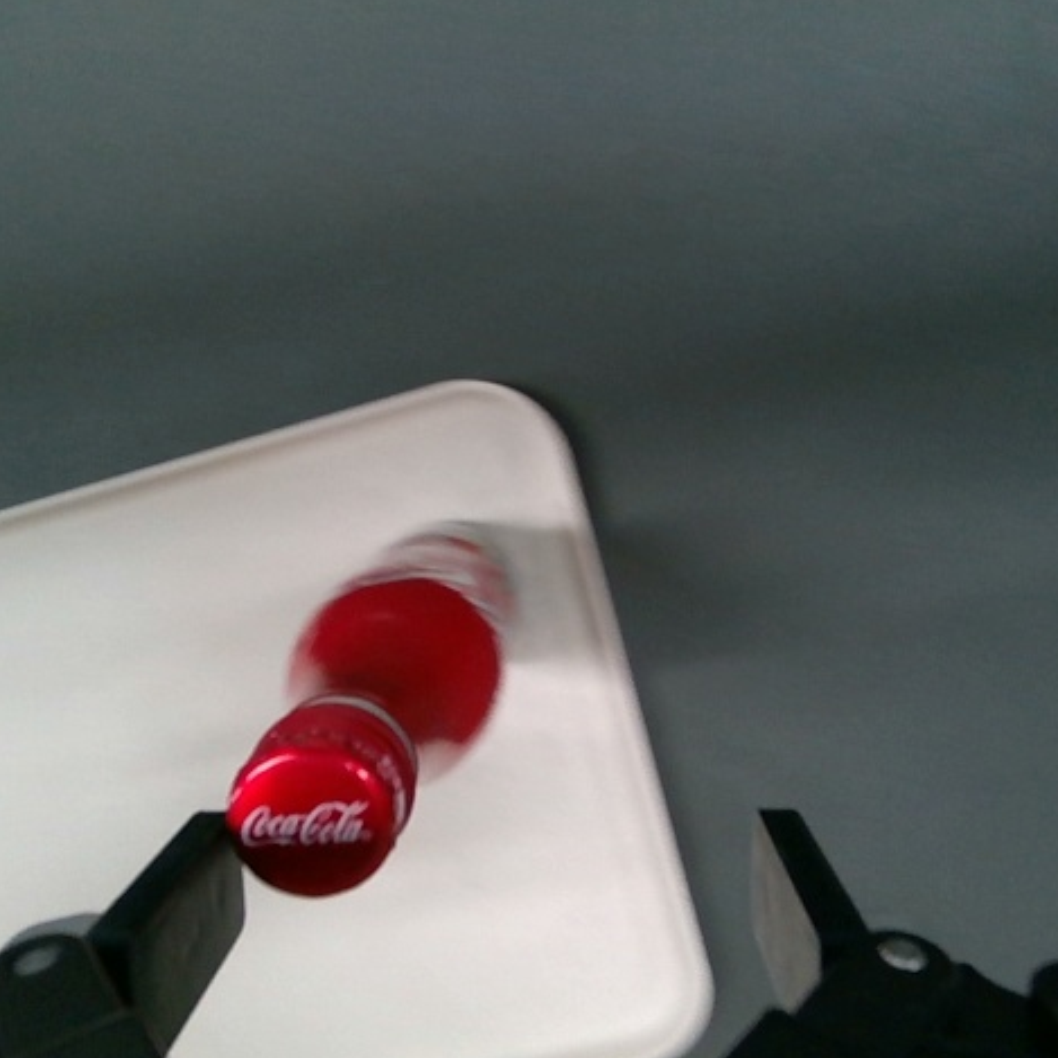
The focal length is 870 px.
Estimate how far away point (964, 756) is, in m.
0.316
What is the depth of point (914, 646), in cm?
31.1
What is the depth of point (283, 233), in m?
0.303
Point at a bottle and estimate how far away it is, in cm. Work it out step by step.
Pixel: (393, 675)
Edges: (294, 649), (450, 764)
Apparent span = sqrt((450 - 294)^2 + (764 - 649)^2) = 194 px
Real span: about 4.3 cm
Distance from the camera = focal length * real span / apparent span = 870 * 4.3 / 194 = 19.3 cm
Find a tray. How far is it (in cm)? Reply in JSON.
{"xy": [48, 675], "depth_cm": 32.8}
